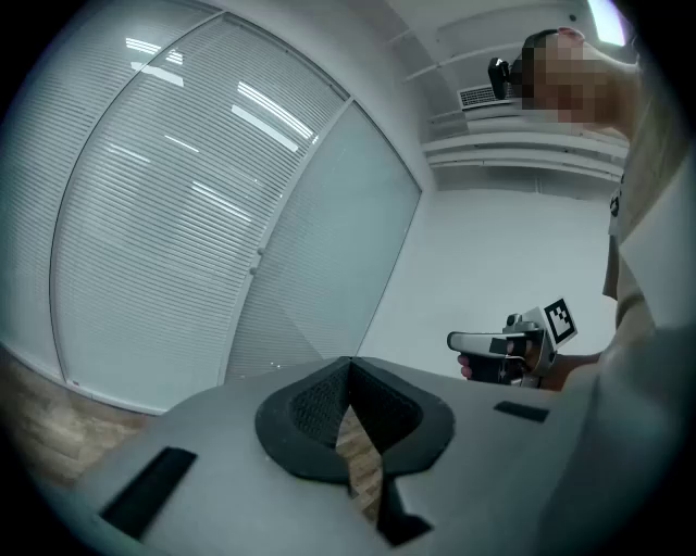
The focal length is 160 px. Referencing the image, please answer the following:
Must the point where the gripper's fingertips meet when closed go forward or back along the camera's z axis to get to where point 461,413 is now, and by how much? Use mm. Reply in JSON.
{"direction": "back", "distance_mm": 73}

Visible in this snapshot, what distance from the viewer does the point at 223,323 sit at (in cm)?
69.6

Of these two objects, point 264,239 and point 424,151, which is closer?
point 264,239

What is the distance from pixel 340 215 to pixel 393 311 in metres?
0.929

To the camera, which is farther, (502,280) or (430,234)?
(430,234)

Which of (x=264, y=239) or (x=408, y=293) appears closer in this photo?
(x=264, y=239)

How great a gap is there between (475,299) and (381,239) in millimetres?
882

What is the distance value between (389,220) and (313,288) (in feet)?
2.709

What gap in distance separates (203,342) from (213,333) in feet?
0.240

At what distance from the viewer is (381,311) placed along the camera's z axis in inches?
56.04

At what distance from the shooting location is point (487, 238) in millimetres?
1163

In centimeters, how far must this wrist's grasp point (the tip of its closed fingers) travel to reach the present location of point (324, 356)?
123.7

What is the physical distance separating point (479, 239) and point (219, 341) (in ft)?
6.593

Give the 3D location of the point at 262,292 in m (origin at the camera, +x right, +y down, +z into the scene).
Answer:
(-0.464, 0.087, 0.813)

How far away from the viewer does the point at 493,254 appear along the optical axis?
1.096 meters

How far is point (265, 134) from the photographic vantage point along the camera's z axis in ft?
1.982

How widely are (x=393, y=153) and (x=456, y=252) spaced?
3.311 feet

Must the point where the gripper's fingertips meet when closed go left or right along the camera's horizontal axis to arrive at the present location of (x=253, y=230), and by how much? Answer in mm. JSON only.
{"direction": "left", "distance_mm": 472}

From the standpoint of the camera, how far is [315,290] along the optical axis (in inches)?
40.15

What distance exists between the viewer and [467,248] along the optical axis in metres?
1.250

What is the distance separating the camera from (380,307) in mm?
1424

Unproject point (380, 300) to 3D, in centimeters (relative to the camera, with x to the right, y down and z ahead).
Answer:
(27.2, 21.3, 143.9)

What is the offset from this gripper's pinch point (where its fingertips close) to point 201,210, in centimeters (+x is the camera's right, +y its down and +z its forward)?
(-65.0, -34.3, 43.0)

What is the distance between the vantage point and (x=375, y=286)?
1.363 metres

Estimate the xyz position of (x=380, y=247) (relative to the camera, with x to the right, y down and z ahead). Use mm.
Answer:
(244, -237, 1290)
